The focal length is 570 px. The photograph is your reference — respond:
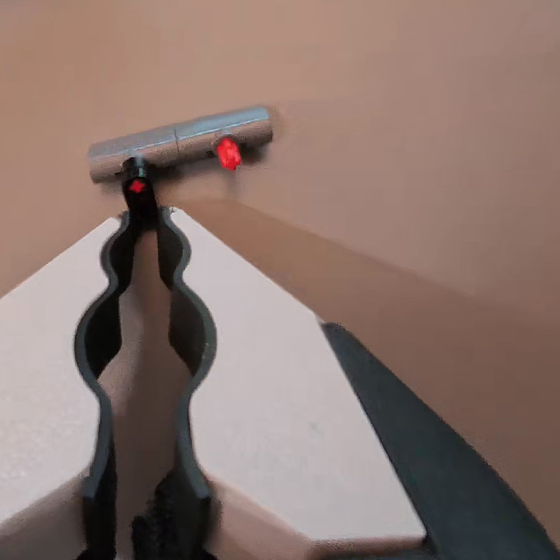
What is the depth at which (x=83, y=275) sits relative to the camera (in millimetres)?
101

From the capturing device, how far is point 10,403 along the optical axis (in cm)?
7.3

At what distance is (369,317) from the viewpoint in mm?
152

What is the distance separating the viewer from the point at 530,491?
151 millimetres

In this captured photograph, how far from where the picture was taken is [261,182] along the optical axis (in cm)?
15.4

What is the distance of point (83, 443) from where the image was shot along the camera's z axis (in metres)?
0.070

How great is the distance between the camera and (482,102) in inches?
6.34

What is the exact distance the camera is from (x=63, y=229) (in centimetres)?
14.7
